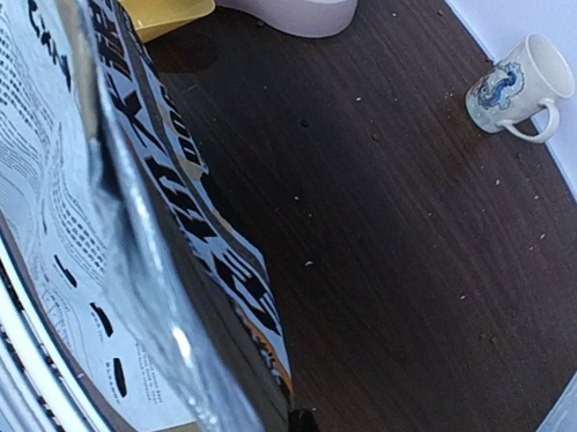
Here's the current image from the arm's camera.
[request] what depth is the spot at pixel (287, 177) at
[a] 14.1 centimeters
[b] 67.4 centimeters
[c] 23.7 centimeters
[d] 40.0 centimeters
[reply] d
[request] What distance separates the spot at pixel (434, 126) from the spot at pixel (201, 140)?
[a] 19.5 centimeters
[b] 29.2 centimeters
[reply] b
[request] 90 centimeters: is the spot at pixel (419, 111) farther than that from the camera?
[a] No
[b] Yes
[reply] a
[request] What is the distance between the camera and the spot at pixel (201, 140)?
[a] 80.6 centimeters
[b] 18.3 centimeters
[c] 169.2 centimeters
[d] 38.4 centimeters
[reply] d
[request] Please tell me the depth of the spot at pixel (291, 288) as seen from the camera.
[a] 37.4 centimeters
[b] 18.8 centimeters
[c] 9.5 centimeters
[d] 74.2 centimeters
[reply] a
